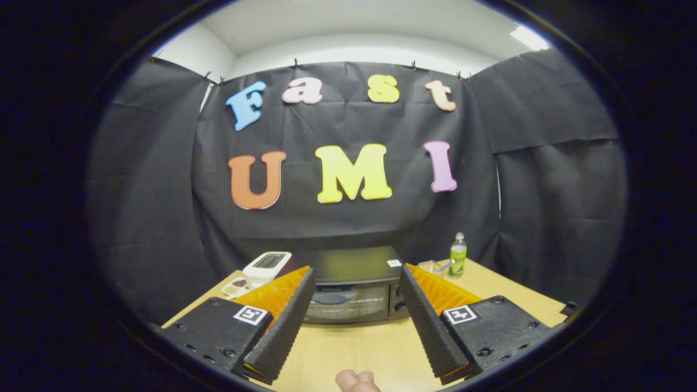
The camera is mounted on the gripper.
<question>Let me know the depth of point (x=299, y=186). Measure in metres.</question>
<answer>0.850 m</answer>
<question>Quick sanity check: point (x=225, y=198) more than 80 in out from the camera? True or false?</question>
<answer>false</answer>
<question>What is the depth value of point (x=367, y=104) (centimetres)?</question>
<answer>93.4 cm</answer>
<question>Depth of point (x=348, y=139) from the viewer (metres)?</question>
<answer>0.902 m</answer>
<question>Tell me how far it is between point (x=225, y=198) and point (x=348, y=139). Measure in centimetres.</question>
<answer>73.0 cm</answer>
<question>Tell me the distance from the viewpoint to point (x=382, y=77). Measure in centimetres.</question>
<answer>96.5 cm</answer>
